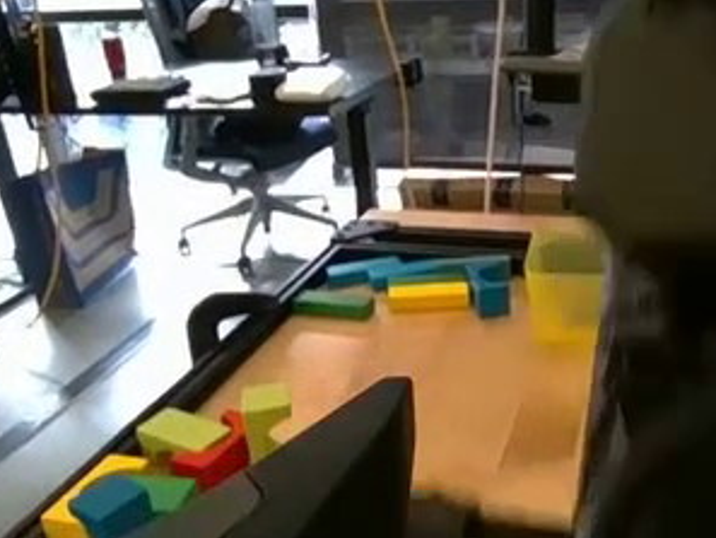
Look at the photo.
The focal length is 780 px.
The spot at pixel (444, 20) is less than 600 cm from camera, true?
yes
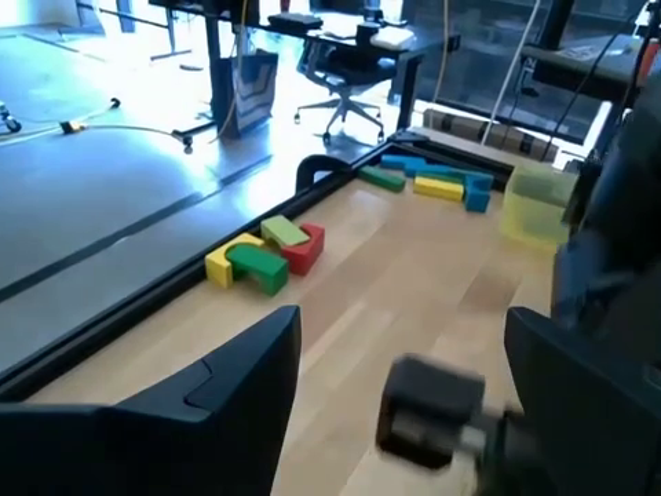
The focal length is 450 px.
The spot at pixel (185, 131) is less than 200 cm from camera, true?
no
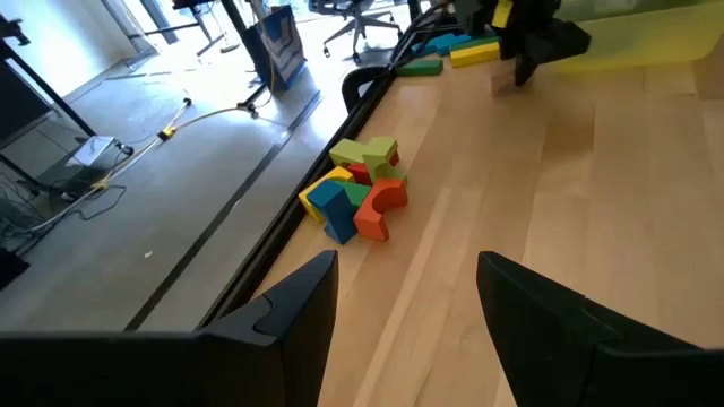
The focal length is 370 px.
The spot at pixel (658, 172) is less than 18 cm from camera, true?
no
